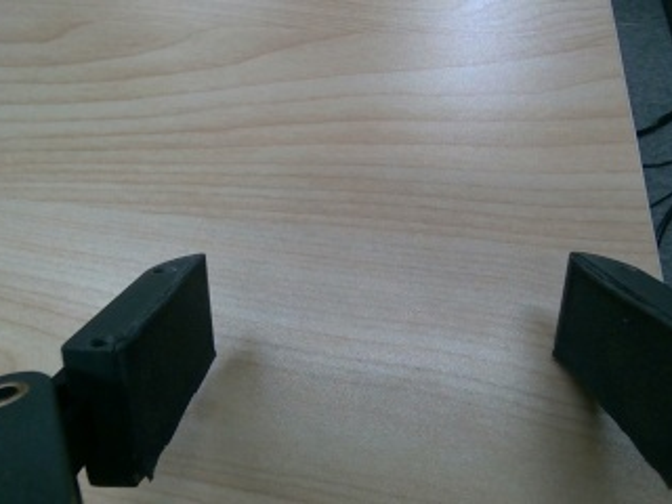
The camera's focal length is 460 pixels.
Q: what's the real distance the spot at pixel (580, 437) to the spot at pixel (402, 179)
I need it in centimeters. Just the number.
A: 7.6
Q: At what distance from the camera does the spot at pixel (580, 437) appear in centimeters? Just the number.
A: 9.2
Q: Say how far the spot at pixel (542, 171) is from the spot at pixel (404, 410). I need it in centimeters. Just the number.
A: 7.6
Q: How far into the scene is the spot at pixel (404, 410), counting from the camera in centimeters? Just the number.
A: 9.9
